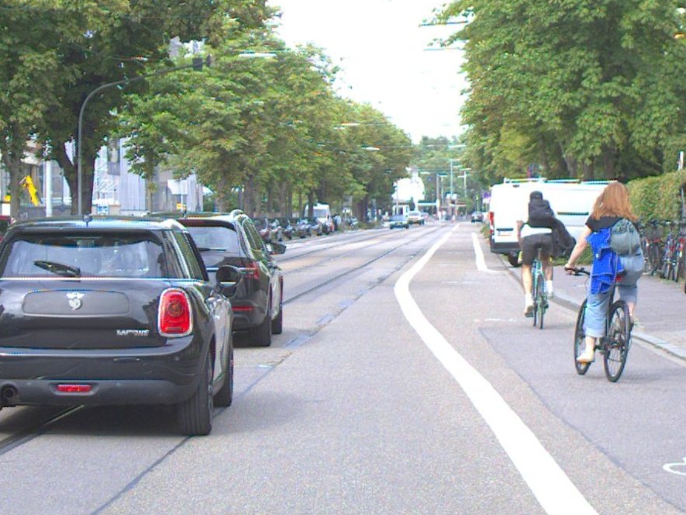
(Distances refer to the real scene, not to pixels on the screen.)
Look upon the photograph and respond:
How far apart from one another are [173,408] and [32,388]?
910 millimetres

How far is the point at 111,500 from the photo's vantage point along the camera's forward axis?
44.6 feet

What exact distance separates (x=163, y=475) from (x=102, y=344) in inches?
68.1

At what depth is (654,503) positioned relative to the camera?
1389cm

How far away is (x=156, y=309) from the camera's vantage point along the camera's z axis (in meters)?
16.6

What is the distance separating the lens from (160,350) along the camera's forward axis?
16.5m

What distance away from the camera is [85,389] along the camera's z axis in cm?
1642

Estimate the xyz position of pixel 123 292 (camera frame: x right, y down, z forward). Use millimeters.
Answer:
(-1369, 219, 16524)

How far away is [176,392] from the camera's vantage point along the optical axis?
1646cm

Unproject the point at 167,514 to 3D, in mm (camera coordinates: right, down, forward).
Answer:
(-864, 1252, 13009)

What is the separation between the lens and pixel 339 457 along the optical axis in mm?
15942

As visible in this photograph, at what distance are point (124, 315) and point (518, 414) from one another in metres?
3.76

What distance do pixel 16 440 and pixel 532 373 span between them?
7.90 meters

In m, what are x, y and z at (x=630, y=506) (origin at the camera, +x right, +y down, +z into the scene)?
(1.48, 1.27, 13.78)

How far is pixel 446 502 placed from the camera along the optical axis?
13.7 metres

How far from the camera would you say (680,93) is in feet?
264
